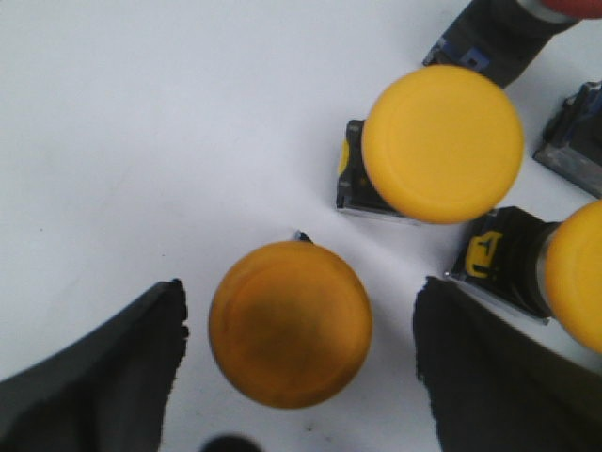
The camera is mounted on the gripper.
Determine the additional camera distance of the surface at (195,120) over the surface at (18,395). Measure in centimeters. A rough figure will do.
12
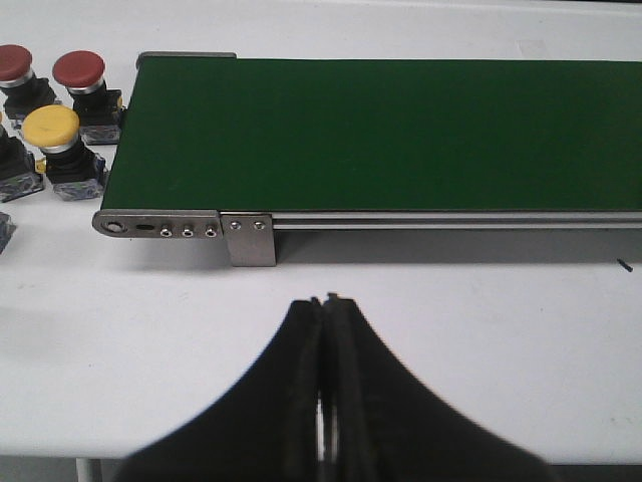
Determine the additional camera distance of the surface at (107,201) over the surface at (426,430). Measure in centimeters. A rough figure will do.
25
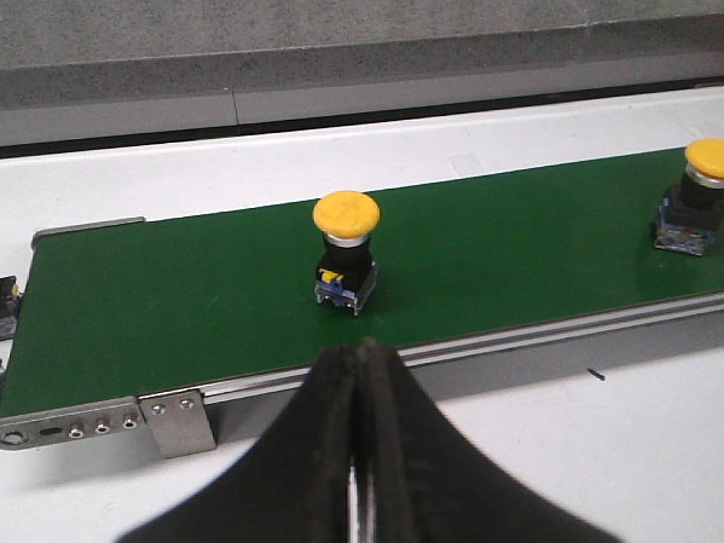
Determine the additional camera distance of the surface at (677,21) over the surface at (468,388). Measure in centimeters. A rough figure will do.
20
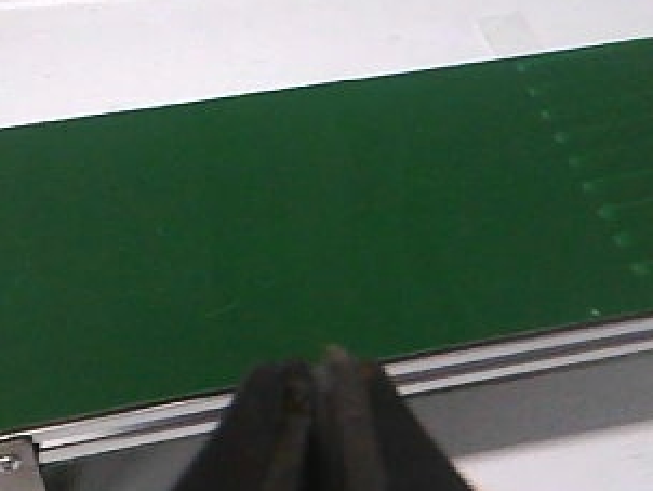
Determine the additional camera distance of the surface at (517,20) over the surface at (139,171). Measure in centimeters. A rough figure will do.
18
